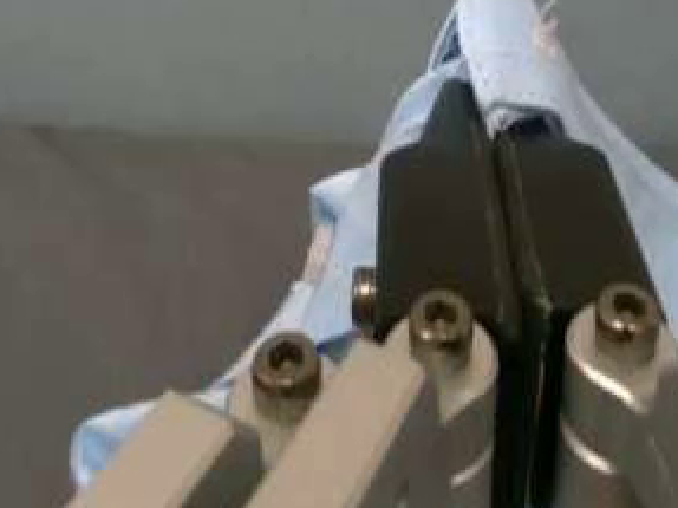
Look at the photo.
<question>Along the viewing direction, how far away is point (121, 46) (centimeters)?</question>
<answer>48.1 centimeters.</answer>
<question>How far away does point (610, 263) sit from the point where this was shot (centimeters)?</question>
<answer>Approximately 10.2 centimeters.</answer>
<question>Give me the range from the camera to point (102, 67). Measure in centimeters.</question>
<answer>I'd estimate 48.8 centimeters.</answer>
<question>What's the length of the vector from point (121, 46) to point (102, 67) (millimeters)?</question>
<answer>~17 millimeters</answer>
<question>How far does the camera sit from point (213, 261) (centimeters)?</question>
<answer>Roughly 39.8 centimeters.</answer>
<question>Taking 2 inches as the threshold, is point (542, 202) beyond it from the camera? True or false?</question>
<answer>true</answer>
